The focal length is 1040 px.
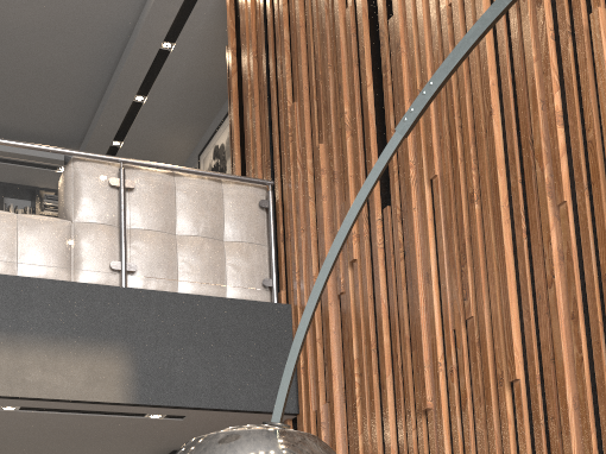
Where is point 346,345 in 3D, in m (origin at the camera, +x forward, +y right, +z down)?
(4.96, 0.21, 0.55)

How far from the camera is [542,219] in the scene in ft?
12.0

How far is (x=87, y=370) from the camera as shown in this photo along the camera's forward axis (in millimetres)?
4999

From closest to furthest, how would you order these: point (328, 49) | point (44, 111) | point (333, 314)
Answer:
point (333, 314) < point (328, 49) < point (44, 111)

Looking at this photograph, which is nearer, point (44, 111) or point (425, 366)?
point (425, 366)

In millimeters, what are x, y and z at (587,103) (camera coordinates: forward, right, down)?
(3560, 922, -384)

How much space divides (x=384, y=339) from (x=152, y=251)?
4.89 feet

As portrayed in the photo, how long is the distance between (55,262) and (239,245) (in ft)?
3.30

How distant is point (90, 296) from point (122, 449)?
124 centimetres

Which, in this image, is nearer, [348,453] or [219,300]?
[348,453]

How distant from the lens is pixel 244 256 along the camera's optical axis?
18.7ft

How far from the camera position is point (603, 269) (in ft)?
11.0

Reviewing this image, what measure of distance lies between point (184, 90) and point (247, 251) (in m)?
3.04

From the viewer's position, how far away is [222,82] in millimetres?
8380

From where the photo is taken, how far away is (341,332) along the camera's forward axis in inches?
199

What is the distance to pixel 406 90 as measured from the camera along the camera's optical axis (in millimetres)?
4719

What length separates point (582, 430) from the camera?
10.8 ft

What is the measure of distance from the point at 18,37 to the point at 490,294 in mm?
5276

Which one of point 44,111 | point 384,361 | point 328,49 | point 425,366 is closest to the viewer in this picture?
point 425,366

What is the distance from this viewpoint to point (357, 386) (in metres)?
4.78

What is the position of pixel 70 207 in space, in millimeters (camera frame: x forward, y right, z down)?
(5396, -1172, -92)

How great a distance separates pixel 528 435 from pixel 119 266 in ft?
8.34

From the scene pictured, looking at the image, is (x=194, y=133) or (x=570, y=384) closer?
(x=570, y=384)
